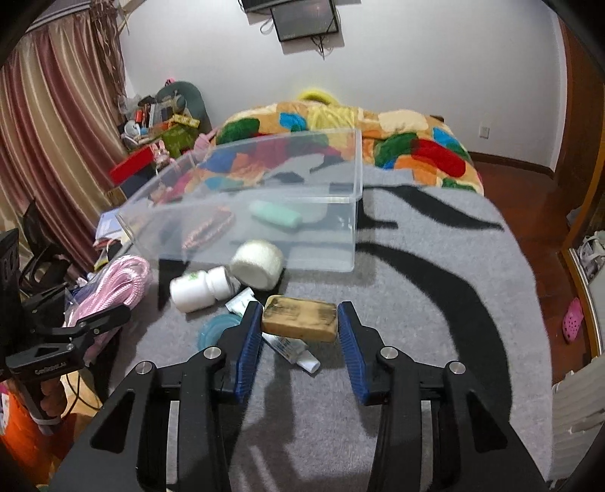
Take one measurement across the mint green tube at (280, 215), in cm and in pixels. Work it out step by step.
Real span ≈ 3.9 cm
Endpoints: (249, 208), (302, 221)
Span in the image = √((302 − 249)² + (221 − 208)²) = 55 px
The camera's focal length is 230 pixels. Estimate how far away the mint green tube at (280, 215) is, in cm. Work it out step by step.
Depth = focal length × real span / span in the image = 230 × 3.9 / 55 = 16.3 cm
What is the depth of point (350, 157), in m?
0.266
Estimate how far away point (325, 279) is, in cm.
18.7
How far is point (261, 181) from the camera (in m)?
0.321
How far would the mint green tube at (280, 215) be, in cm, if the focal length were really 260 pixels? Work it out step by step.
Depth = focal length × real span / span in the image = 260 × 3.9 / 55 = 18.4 cm
